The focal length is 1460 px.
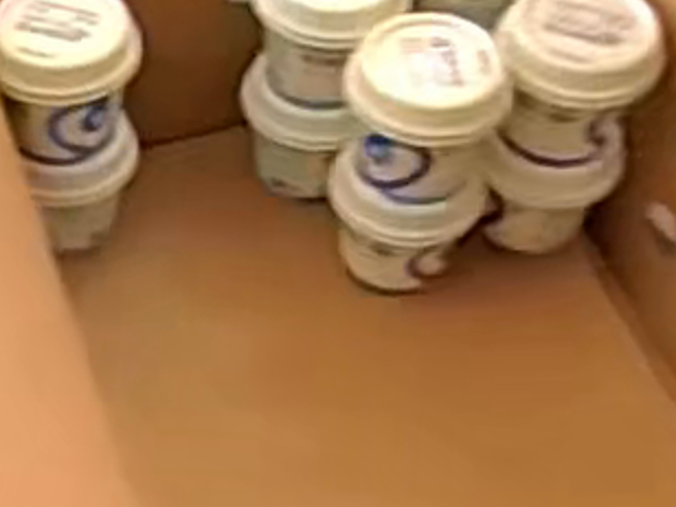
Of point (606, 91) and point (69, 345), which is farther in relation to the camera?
point (606, 91)

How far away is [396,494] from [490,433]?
0.169 feet

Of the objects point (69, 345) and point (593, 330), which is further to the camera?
point (593, 330)

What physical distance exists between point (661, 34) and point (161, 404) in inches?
10.80

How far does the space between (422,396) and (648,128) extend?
0.167 metres

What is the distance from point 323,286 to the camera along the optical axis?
744mm

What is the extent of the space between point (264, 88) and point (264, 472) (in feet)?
0.646

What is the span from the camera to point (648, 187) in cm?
75.6

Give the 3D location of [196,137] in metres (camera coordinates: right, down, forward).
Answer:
(-0.075, -0.062, 0.787)

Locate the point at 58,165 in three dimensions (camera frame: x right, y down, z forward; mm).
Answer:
(-131, -42, 685)

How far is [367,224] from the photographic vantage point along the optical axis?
72.5cm

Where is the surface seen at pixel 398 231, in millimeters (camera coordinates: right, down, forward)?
(27, -10, 723)

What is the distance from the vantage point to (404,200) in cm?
72.0

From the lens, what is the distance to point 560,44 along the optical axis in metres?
0.690

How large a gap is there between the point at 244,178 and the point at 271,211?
0.025m

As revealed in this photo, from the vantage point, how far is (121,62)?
26.45 inches

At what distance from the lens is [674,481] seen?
665mm

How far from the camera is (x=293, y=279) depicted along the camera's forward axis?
2.440ft

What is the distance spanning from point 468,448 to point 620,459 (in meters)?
0.064

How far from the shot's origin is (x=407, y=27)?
683mm
